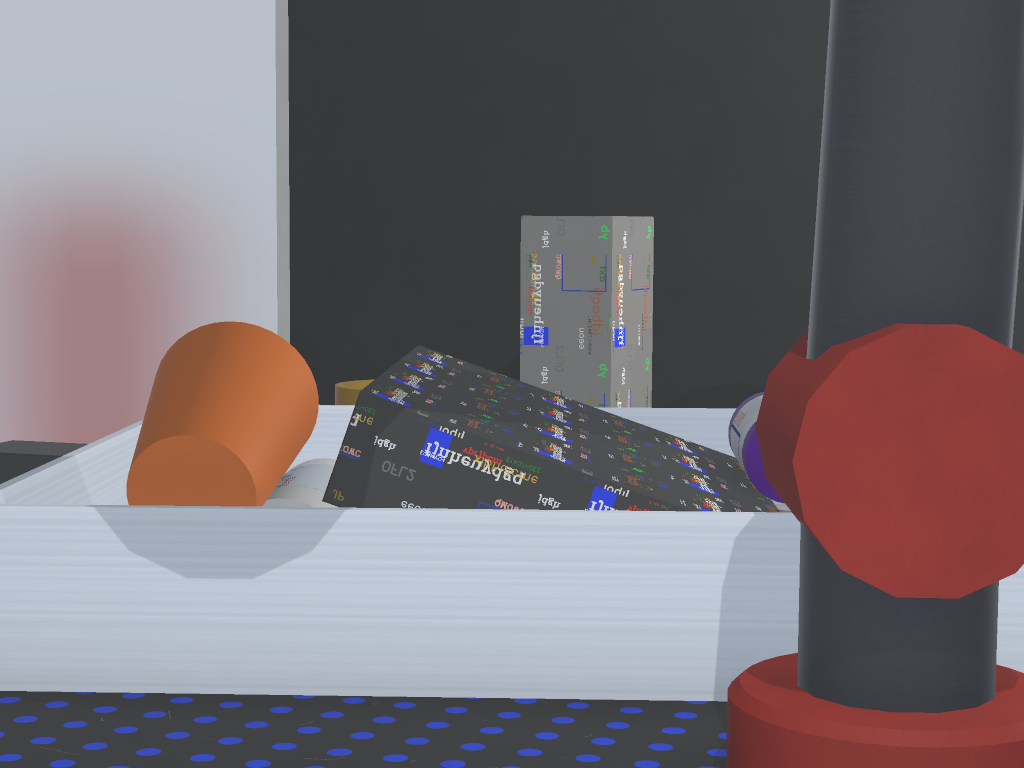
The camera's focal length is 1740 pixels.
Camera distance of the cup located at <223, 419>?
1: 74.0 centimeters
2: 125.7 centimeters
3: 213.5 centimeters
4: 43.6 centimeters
1
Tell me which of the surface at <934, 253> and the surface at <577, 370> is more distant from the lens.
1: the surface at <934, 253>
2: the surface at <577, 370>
2
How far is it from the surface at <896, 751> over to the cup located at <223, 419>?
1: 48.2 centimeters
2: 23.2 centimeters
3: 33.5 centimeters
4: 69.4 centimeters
3
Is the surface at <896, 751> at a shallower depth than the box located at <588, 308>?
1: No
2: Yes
2
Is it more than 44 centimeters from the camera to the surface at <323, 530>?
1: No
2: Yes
2
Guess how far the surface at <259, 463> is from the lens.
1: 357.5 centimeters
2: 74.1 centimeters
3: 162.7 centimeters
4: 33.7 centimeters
2
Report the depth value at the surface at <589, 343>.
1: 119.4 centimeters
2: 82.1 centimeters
1
